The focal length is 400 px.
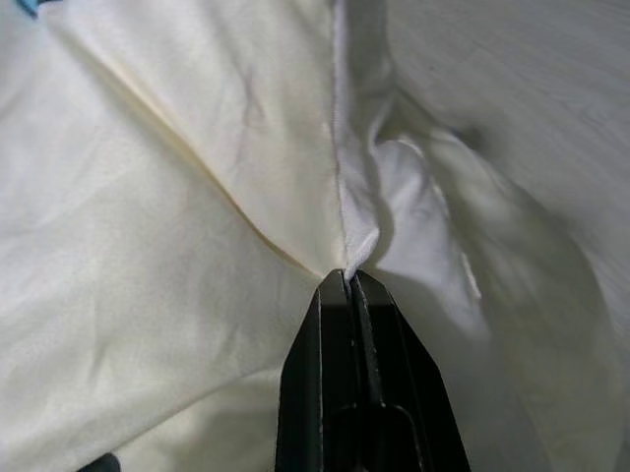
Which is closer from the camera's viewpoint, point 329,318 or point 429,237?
point 329,318

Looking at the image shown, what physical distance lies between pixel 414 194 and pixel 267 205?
0.155ft

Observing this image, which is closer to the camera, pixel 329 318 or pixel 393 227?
pixel 329 318

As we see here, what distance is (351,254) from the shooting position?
105mm

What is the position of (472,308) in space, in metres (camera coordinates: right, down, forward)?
(0.046, 0.023, 0.115)

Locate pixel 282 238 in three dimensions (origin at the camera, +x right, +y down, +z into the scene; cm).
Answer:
(-1.0, 0.3, 11.3)

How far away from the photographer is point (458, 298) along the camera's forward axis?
0.377 feet

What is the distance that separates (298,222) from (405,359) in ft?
0.172

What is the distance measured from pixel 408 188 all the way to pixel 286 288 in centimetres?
5.0

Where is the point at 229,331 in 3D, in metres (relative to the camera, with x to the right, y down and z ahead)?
(-0.022, 0.026, 0.099)

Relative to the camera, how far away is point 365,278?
0.097 metres

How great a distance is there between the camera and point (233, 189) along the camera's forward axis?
0.109 m

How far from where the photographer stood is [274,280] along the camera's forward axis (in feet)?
0.360

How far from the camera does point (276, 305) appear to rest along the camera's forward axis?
10.6cm

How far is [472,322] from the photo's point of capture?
0.114 meters

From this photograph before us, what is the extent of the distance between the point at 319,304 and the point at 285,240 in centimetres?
3.2

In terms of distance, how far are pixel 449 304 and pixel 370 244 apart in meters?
0.031

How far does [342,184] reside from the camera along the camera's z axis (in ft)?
0.385

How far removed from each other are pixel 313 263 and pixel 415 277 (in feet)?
0.099

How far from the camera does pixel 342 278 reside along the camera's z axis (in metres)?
0.097

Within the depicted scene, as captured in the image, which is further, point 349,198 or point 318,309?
point 349,198
